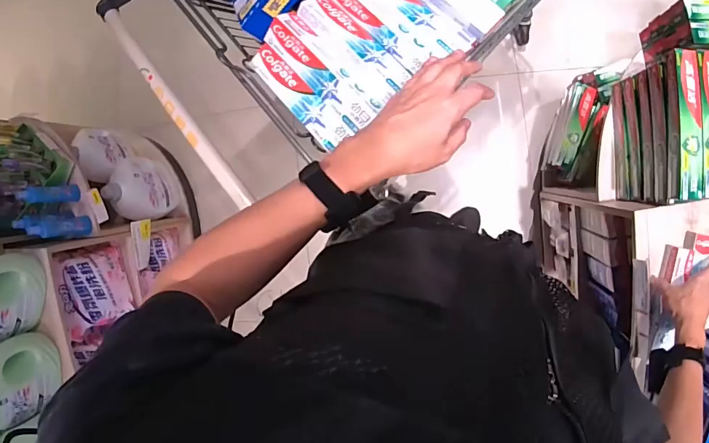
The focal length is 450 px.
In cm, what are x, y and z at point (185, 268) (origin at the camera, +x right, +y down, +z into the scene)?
(-15.2, 4.4, 38.3)

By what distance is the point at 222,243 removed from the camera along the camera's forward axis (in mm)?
391

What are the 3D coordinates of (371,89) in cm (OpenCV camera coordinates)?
(2.2, -17.1, 56.5)

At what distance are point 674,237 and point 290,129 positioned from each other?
0.678 meters

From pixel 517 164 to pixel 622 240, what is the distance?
694 millimetres

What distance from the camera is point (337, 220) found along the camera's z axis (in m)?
0.450

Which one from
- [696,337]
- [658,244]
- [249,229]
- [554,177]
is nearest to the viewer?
[249,229]

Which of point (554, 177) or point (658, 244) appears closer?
point (658, 244)

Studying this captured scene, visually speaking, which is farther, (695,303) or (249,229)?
(695,303)

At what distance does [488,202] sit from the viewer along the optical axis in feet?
4.993

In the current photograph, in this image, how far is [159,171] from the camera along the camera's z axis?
1.444 metres

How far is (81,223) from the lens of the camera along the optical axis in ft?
3.298

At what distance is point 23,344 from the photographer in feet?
2.612

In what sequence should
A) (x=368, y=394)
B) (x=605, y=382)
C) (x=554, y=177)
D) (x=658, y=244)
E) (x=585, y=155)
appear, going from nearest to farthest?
1. (x=368, y=394)
2. (x=605, y=382)
3. (x=658, y=244)
4. (x=585, y=155)
5. (x=554, y=177)

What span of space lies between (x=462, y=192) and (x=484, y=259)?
1211 millimetres

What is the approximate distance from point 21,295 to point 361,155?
2.872 feet

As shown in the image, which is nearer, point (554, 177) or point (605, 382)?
point (605, 382)

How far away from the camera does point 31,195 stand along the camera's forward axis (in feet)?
2.870

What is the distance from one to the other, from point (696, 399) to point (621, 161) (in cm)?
53.1

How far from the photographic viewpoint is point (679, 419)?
0.408m

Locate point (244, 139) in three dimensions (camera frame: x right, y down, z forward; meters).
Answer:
(-0.408, -0.299, 1.595)

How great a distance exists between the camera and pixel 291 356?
0.225m

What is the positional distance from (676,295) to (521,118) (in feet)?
3.298
